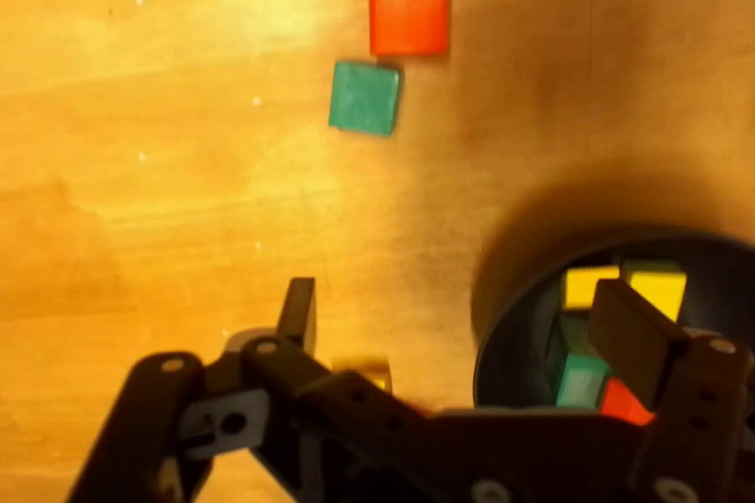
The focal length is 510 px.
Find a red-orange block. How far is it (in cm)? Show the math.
Location: (409, 27)
Opposite edges: (369, 28), (449, 28)
Size in the image = 449 - 369 = 80 px
Physical size ~ 3.8 cm
Depth = focal length * physical size / size in the image = 510 * 3.8 / 80 = 24.2 cm
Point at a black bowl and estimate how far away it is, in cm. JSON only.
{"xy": [748, 279], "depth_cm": 26.5}
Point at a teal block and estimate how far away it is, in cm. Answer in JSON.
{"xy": [580, 384], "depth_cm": 28.7}
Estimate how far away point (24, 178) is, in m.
0.337
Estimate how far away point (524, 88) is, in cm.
27.2
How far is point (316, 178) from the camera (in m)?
0.308
